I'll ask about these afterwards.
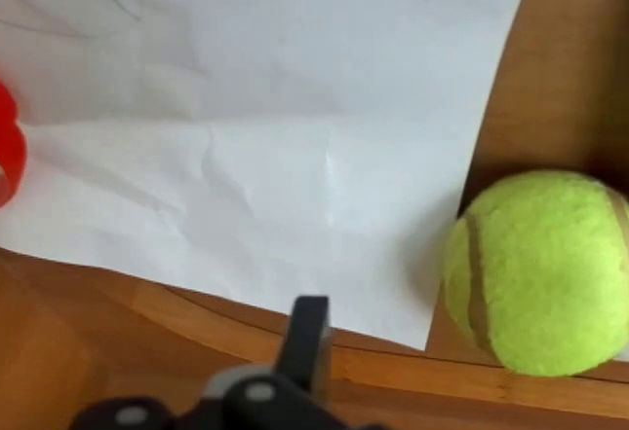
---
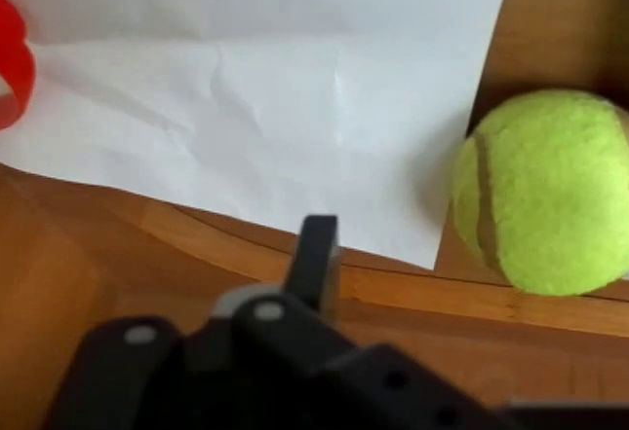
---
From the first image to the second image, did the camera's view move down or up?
down
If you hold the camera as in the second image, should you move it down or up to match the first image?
up
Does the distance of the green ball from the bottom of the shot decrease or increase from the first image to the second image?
increase
